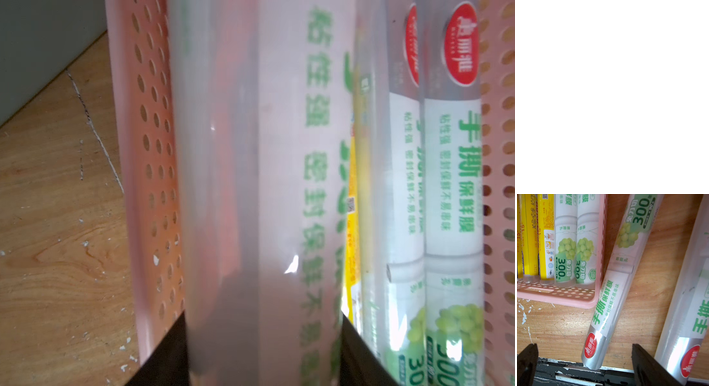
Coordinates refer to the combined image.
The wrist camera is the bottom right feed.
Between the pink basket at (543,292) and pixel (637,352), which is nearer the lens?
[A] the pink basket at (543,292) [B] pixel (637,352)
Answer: [B]
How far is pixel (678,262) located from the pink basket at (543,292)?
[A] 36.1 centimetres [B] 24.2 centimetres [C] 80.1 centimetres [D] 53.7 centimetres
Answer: [B]
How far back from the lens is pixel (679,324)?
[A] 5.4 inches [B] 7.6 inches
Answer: [B]
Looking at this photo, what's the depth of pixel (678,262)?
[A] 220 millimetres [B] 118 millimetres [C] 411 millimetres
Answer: [A]
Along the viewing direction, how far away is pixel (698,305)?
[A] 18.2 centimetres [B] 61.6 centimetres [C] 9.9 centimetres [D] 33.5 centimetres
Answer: [A]
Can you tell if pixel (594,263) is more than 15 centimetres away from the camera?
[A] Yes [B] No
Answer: [A]
